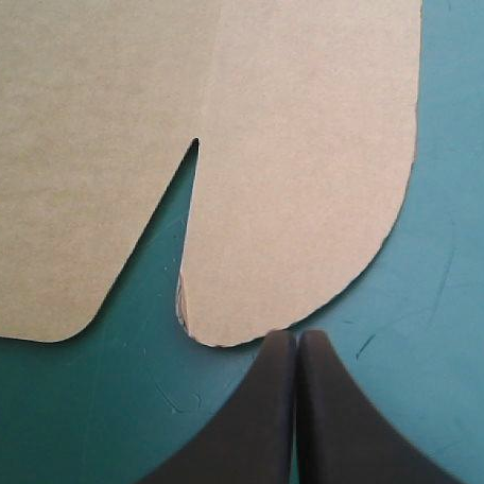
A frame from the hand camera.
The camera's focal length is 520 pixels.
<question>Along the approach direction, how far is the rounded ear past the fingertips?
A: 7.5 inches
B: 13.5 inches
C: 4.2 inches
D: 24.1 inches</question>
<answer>C</answer>
